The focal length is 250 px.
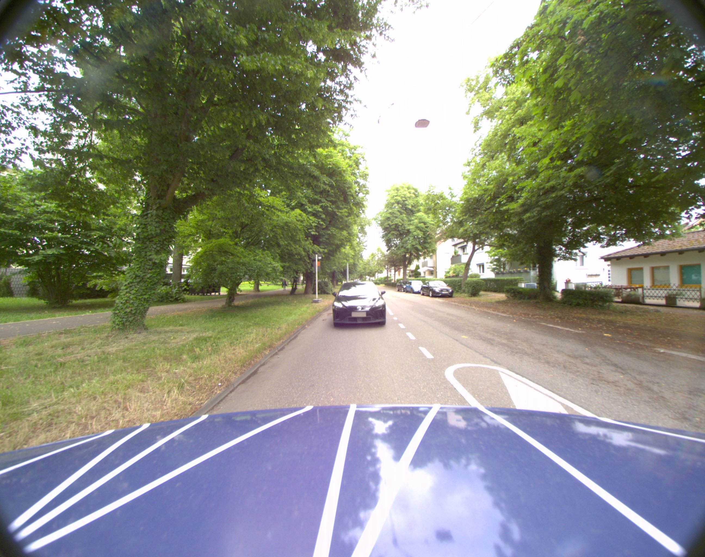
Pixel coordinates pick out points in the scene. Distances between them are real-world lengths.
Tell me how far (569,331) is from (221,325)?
1081 centimetres

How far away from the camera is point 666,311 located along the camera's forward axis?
10858mm

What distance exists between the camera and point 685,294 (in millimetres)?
12701

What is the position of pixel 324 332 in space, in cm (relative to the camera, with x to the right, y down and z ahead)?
(-97, 169, 826)

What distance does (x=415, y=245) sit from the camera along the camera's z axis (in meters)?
34.5

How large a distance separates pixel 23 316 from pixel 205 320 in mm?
8103

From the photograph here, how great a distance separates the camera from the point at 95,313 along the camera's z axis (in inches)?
415

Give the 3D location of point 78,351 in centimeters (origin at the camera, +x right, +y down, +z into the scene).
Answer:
(-546, 139, 491)

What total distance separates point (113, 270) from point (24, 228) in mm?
4734

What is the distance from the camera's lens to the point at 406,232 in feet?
120

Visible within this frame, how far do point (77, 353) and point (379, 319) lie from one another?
693cm

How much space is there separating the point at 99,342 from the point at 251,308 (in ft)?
25.6

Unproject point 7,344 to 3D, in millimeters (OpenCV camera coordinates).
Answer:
(-7727, 1405, 5517)

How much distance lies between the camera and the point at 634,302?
12.5m

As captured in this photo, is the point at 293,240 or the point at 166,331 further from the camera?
the point at 293,240

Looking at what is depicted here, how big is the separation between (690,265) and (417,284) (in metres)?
18.4

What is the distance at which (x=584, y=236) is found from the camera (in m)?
13.3

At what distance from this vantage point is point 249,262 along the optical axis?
9.21 m

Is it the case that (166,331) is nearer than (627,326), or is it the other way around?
(166,331)

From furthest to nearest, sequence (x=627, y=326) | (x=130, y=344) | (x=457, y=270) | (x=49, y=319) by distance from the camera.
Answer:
(x=457, y=270) > (x=49, y=319) > (x=627, y=326) > (x=130, y=344)

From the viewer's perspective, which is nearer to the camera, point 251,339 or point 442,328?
point 251,339

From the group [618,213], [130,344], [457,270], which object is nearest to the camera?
[130,344]

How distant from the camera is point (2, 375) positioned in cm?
371
